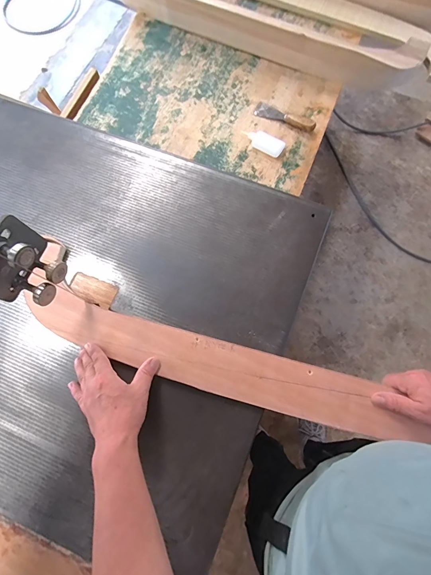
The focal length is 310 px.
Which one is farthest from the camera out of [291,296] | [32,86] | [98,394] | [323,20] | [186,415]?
[32,86]

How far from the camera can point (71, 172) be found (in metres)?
0.610

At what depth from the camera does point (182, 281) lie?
1.775 feet

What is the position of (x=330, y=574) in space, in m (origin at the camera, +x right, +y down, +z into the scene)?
(0.101, 0.253, 0.272)

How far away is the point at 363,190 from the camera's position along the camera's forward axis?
63.09 inches

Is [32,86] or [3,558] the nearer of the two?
[3,558]

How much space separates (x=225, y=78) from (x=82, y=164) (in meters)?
0.471

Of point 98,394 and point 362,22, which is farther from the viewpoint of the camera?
point 362,22

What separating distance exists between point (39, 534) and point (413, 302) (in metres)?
1.565

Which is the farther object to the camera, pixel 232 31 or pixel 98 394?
pixel 232 31

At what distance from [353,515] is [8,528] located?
468 millimetres

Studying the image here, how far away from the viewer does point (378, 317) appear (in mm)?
1418

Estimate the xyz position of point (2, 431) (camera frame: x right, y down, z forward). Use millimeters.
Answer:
(-329, 223, 477)

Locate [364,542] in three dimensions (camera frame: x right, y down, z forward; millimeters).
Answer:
(132, 225, 272)

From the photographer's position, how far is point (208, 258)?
0.551 meters

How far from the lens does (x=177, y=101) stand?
0.797 meters

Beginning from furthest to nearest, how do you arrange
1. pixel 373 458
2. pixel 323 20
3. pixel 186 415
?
pixel 323 20 > pixel 186 415 > pixel 373 458

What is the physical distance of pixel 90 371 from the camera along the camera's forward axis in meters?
0.460

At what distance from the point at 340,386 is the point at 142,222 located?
44.0cm

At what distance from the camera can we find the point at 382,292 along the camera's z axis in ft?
4.717

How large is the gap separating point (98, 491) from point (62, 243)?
0.403 m

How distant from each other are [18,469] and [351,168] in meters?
1.807

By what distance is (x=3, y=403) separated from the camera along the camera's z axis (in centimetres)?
48.9
